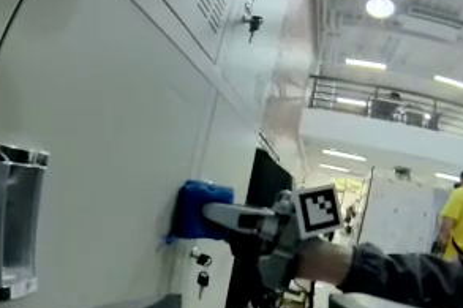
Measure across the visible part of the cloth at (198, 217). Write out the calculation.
Physical span ≈ 7.6 cm
Opposite edges: (196, 237), (204, 182)
Span in the image = √((204 - 196)² + (237 - 182)²) = 56 px
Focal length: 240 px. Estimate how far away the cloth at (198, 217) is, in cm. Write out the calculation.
Depth = focal length × physical span / span in the image = 240 × 7.6 / 56 = 32.6 cm
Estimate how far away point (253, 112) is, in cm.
55.4
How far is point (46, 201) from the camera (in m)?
0.142
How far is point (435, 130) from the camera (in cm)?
379.4
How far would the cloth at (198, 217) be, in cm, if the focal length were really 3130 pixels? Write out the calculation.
Depth = focal length × physical span / span in the image = 3130 × 7.6 / 56 = 424.8 cm
